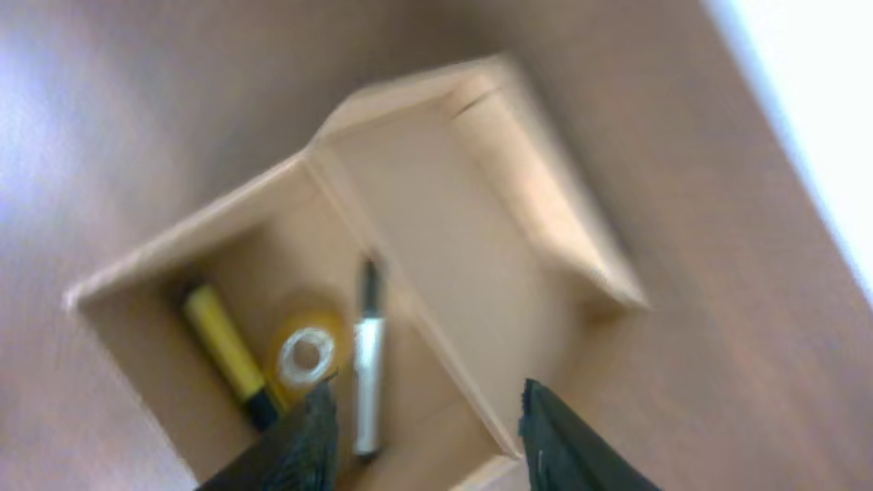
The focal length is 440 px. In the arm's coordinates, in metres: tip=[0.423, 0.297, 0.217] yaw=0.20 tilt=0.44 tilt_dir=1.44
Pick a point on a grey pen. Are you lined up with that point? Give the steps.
Grey pen: at (371, 325)
Going straight down, the gripper lands at: (385, 288)
Gap right in the picture ≈ -0.009 m
Gap up in the picture ≈ -0.025 m
Picture right, in the arm's axes = (cos(yaw), sin(yaw)) = (cos(0.20), sin(0.20)) = (0.980, 0.199)
Picture up, in the arm's axes = (-sin(yaw), cos(yaw)) = (-0.199, 0.980)
Move = gap right × picture right + gap up × picture up = -0.009 × (0.980, 0.199) + (-0.025) × (-0.199, 0.980) = (-0.004, -0.026) m
Goal = tip + move = (0.423, 0.297) + (-0.004, -0.026) = (0.419, 0.271) m
Length of the move = √((-0.004)² + (-0.026)²) = 0.026 m
Lined up (within 0.02 m)? 0.026 ≥ 0.02, so no
